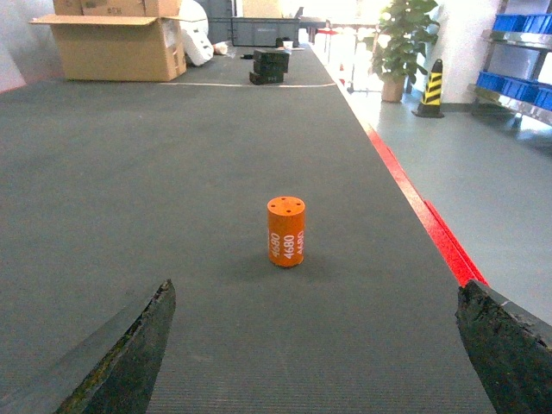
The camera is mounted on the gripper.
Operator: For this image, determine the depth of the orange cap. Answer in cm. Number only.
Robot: 40.7
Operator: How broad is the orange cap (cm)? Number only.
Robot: 4.4
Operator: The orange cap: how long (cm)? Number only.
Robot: 8.9
